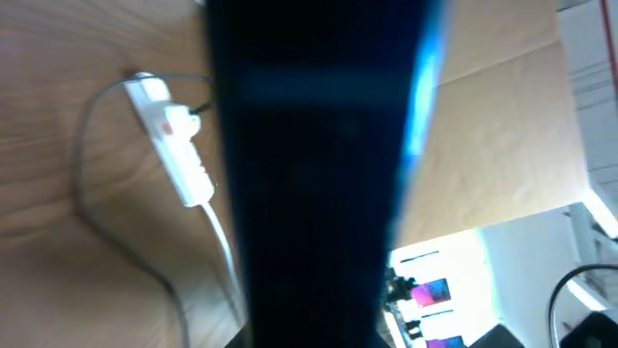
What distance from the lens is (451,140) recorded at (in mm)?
814

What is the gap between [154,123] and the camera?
1.461ft

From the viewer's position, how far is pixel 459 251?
285.8 cm

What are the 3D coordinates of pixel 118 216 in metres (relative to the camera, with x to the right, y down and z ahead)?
(-0.227, 0.049, 0.366)

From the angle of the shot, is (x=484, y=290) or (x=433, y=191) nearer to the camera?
(x=433, y=191)

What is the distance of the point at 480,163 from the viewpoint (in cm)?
81.7

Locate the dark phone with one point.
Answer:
(319, 174)

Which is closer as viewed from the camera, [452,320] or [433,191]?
[433,191]

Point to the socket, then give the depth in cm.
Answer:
(176, 140), 47.0 cm

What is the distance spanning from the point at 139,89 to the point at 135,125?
0.05 m

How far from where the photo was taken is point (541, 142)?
774mm

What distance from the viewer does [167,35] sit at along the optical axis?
2.072ft

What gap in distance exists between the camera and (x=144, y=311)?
355mm

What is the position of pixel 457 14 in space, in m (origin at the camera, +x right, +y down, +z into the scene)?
(0.340, -0.374, 0.725)

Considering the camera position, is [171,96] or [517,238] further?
[517,238]

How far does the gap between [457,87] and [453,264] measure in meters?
2.54

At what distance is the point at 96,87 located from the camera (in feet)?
1.31

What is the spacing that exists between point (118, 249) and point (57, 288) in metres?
0.08

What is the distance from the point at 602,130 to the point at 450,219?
2815 millimetres
